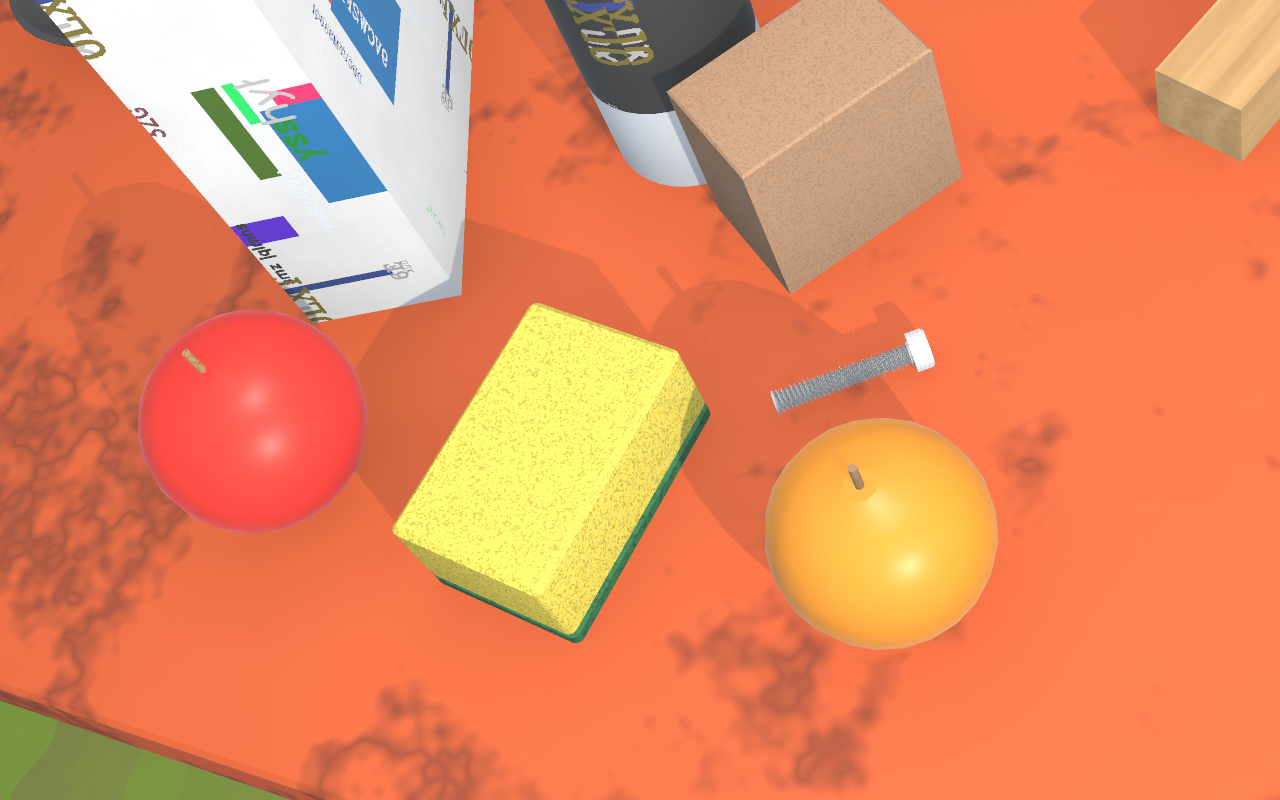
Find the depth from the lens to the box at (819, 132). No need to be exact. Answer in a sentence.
Relative to the camera, the box at (819, 132) sits at a depth of 51 cm.
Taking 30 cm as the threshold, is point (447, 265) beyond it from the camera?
Yes
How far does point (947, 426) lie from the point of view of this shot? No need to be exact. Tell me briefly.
Measured from the camera, point (947, 426) is 52 cm away.
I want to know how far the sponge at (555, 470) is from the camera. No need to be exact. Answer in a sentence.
The z-distance from the camera to the sponge at (555, 470) is 51 cm.
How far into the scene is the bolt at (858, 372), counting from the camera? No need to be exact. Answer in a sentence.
The distance between the lens and the bolt at (858, 372) is 53 cm.
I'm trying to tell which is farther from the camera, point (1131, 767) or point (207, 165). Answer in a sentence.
Comparing point (1131, 767) with point (207, 165), the object at greater depth is point (207, 165).
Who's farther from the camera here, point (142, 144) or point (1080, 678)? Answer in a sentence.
Of point (142, 144) and point (1080, 678), the more remote from the camera is point (142, 144).
